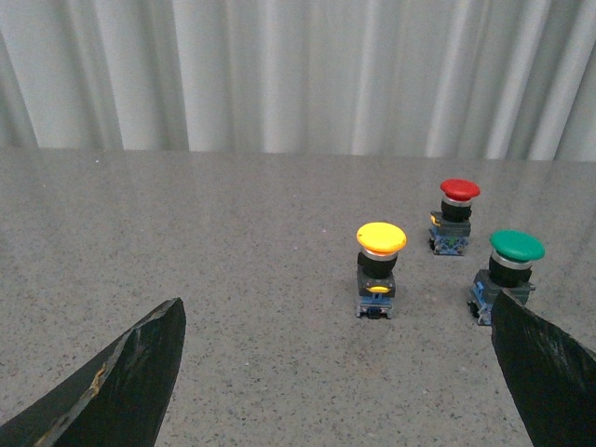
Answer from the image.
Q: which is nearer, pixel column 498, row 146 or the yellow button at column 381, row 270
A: the yellow button at column 381, row 270
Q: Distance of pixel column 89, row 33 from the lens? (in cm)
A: 62.5 cm
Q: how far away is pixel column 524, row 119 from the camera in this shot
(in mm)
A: 664 mm
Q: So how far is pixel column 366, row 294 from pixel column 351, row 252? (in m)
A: 0.105 m
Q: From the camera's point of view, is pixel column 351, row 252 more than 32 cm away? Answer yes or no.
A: yes
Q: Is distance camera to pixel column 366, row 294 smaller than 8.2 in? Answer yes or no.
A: no
